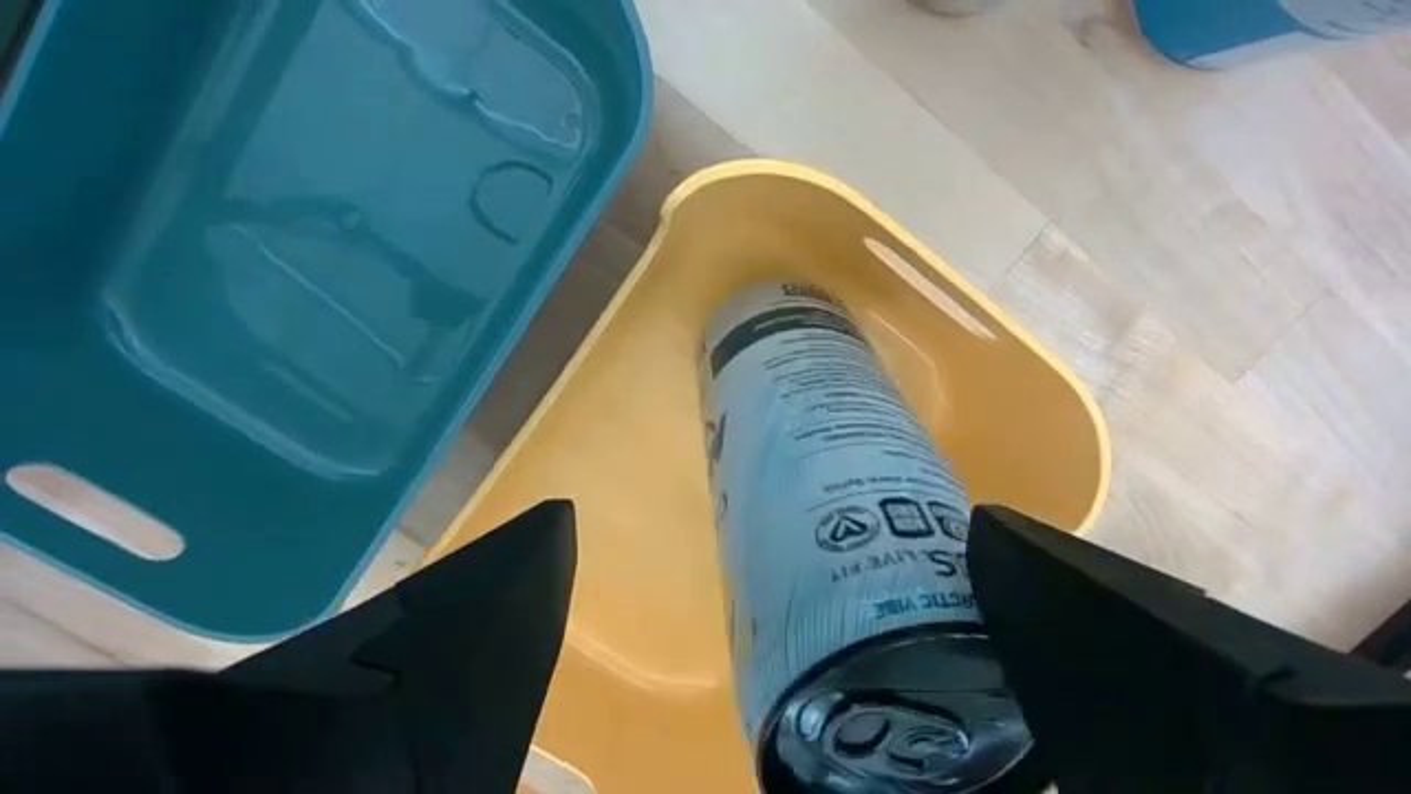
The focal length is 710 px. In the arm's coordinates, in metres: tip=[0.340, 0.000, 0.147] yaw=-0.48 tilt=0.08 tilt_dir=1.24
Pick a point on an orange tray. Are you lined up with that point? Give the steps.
Orange tray: pixel (1037, 398)
Spot straight below the gripper: (762, 429)
Offset right in the image ≈ 0.080 m
Offset up in the image ≈ -0.007 m (measured in the arm's xy plane; from this camera angle, the point appears above the landing spot)
Image right, in the arm's axes = (cos(yaw), sin(yaw)) = (cos(-0.48), sin(-0.48)) = (0.887, -0.462)
Image up, in the arm's axes = (-sin(yaw), cos(yaw)) = (0.462, 0.887)
Move = offset right × image right + offset up × image up = 0.080 × (0.887, -0.462) + (-0.007) × (0.462, 0.887) = (0.068, -0.043) m
New position = tip + move = (0.340, 0.000) + (0.068, -0.043) = (0.408, -0.043) m
Length of the move = √(0.068² + (-0.043)²) = 0.080 m
Lined up (within 0.02 m)? 0.080 ≥ 0.02, so no
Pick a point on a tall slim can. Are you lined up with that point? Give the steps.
Tall slim can: pixel (849, 530)
Spot straight below the gripper: (762, 429)
Offset right in the image ≈ 0.013 m
Offset up in the image ≈ -0.006 m
Image right, in the arm's axes = (cos(yaw), sin(yaw)) = (cos(-0.48), sin(-0.48)) = (0.887, -0.462)
Image up, in the arm's axes = (-sin(yaw), cos(yaw)) = (0.462, 0.887)
Move = offset right × image right + offset up × image up = 0.013 × (0.887, -0.462) + (-0.006) × (0.462, 0.887) = (0.009, -0.011) m
New position = tip + move = (0.340, 0.000) + (0.009, -0.011) = (0.349, -0.011) m
Length of the move = √(0.009² + (-0.011)²) = 0.014 m
Lined up (within 0.02 m)? 0.014 < 0.02, so yes
